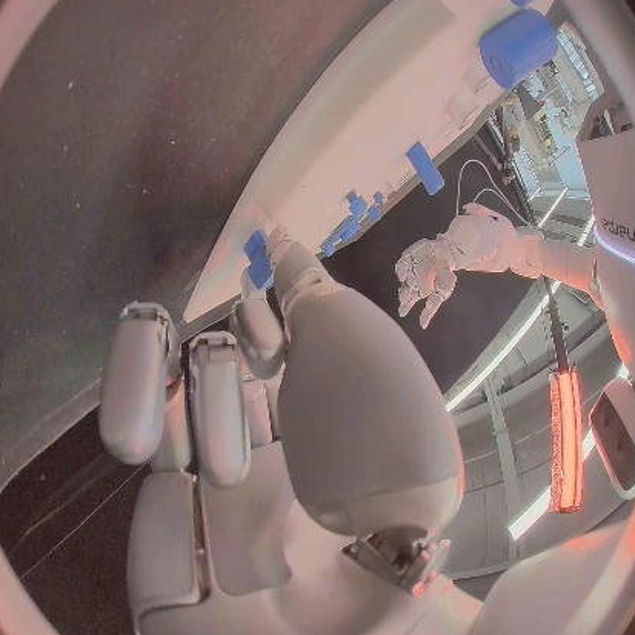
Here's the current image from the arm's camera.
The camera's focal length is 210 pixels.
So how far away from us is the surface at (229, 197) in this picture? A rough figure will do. 8 centimetres
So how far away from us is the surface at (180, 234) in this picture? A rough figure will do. 8 centimetres
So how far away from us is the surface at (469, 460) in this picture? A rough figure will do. 211 centimetres
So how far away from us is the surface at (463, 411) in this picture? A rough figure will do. 279 centimetres
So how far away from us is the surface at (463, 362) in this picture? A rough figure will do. 134 centimetres
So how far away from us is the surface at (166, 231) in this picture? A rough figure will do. 7 centimetres
